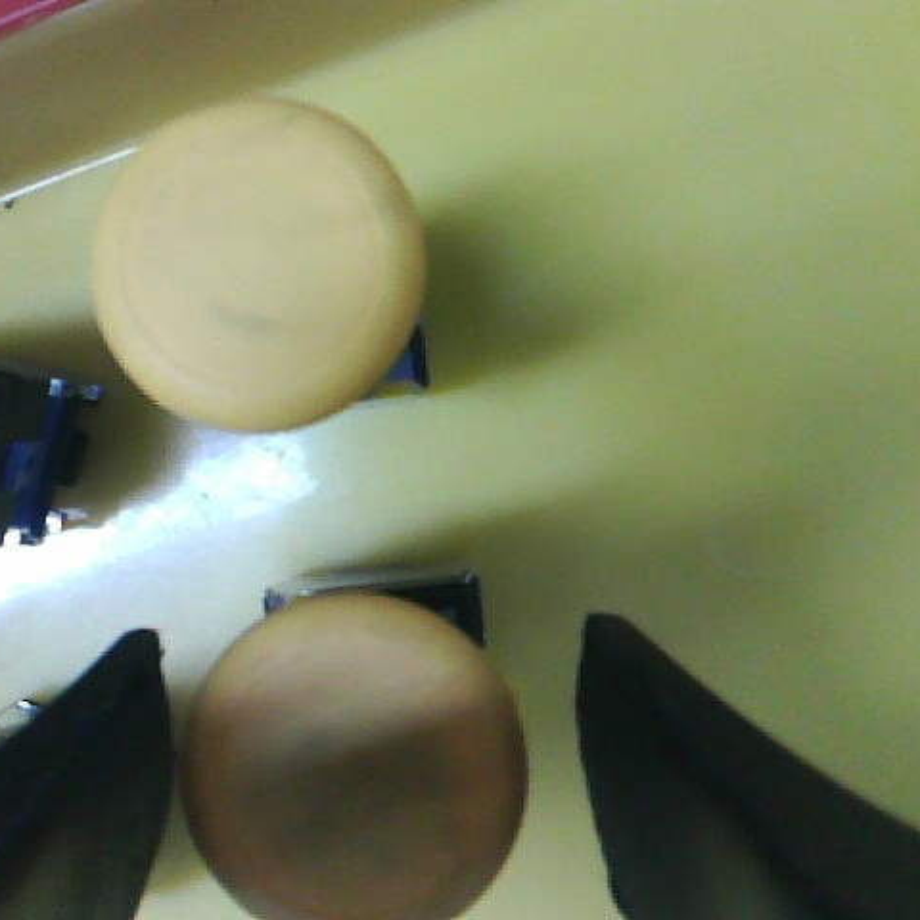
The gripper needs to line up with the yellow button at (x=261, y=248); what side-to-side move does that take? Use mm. Left: 15 millimetres.
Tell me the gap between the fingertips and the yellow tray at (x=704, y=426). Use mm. About 91 millimetres.
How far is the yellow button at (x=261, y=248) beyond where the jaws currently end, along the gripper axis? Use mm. About 10 millimetres.
